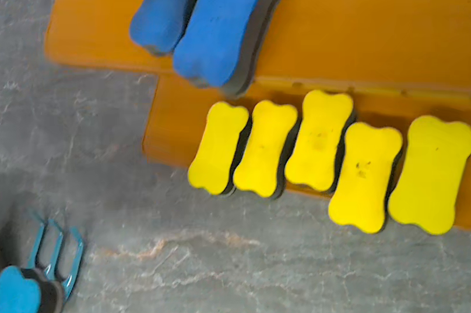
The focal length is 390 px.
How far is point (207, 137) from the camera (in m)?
0.338
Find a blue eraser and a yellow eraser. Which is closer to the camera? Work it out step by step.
Blue eraser: pixel (158, 21), depth ≈ 20.8 cm
Yellow eraser: pixel (438, 142), depth ≈ 26.3 cm
Compare the depths: 20.8 < 26.3
Answer: blue eraser
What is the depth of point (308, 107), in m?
0.304
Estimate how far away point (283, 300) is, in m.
0.310
